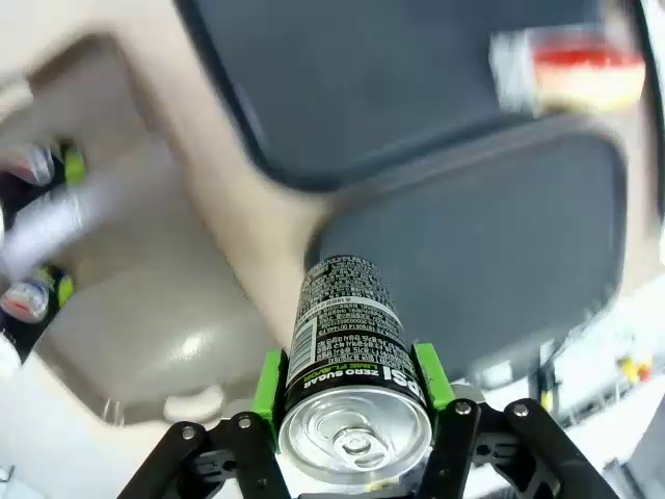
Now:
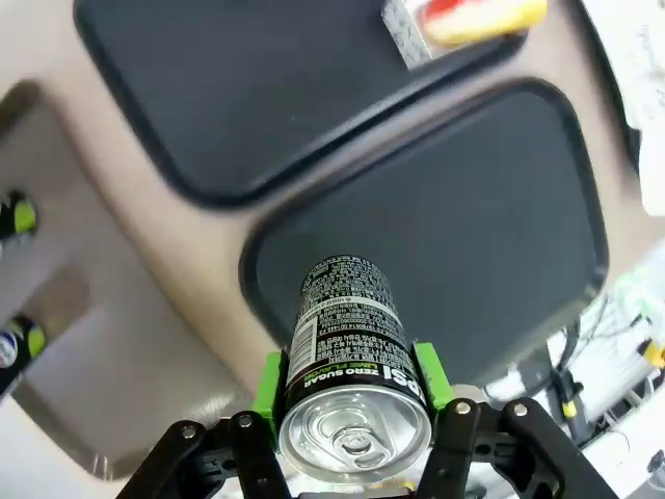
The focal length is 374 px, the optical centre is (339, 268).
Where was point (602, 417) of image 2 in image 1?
[568, 416]
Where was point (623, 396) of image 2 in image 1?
[593, 401]
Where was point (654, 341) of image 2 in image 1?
[631, 359]
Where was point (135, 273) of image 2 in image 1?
[193, 235]
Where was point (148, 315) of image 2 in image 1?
[198, 277]
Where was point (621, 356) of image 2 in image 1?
[600, 365]
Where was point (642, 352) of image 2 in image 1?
[619, 367]
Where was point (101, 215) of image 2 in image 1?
[165, 171]
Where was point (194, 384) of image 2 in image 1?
[231, 346]
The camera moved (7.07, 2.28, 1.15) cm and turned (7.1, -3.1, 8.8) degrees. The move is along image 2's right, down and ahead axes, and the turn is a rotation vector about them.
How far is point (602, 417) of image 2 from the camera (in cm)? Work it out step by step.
Match in image 1: (568, 416)
Lens distortion: too large to triangulate
Depth by eye ≈ 71.9 cm
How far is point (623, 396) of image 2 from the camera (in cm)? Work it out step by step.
Match in image 1: (593, 401)
Lens distortion: too large to triangulate
Depth by eye ≈ 71.1 cm
